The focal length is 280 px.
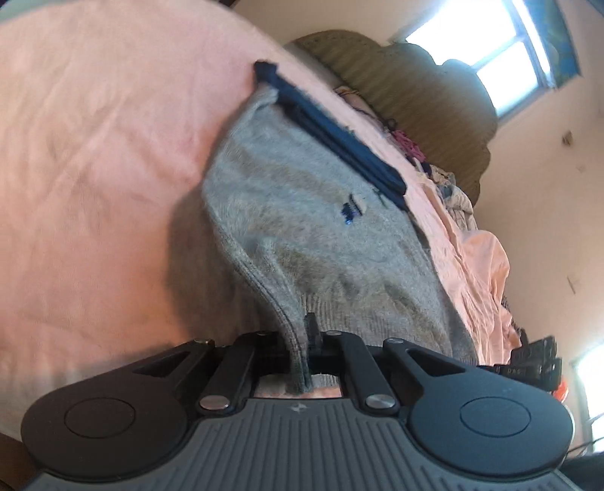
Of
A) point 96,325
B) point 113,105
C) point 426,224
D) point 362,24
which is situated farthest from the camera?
point 362,24

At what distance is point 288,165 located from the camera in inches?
10.40

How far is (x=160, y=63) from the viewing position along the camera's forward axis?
0.671ft

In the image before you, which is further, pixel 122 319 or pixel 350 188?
pixel 350 188

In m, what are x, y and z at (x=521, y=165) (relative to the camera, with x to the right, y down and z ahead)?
(2.021, -0.806, 1.875)

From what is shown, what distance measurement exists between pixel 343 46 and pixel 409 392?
1.68 meters

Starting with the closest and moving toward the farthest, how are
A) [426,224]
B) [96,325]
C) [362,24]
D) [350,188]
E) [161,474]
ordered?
1. [161,474]
2. [96,325]
3. [350,188]
4. [426,224]
5. [362,24]

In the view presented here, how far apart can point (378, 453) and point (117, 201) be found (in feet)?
0.48

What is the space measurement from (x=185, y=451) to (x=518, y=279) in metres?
2.60

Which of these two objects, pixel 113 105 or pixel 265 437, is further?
pixel 113 105

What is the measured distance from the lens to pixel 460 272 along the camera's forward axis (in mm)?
644

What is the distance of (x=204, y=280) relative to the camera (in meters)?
0.14

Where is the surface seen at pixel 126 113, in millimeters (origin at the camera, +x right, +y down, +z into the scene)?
(-117, -96, 148)

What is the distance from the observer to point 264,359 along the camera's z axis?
94 millimetres

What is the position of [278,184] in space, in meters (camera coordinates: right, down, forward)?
(-0.017, -0.060, 0.238)

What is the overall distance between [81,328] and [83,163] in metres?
0.09

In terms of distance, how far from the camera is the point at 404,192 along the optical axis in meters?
0.55

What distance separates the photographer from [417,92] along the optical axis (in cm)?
145.5

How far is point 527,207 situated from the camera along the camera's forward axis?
1.86 metres

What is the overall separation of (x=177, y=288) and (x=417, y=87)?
185.7 cm

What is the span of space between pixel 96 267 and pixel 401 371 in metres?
0.12

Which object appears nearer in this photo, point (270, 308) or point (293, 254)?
point (270, 308)

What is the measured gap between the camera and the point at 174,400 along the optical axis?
57 millimetres
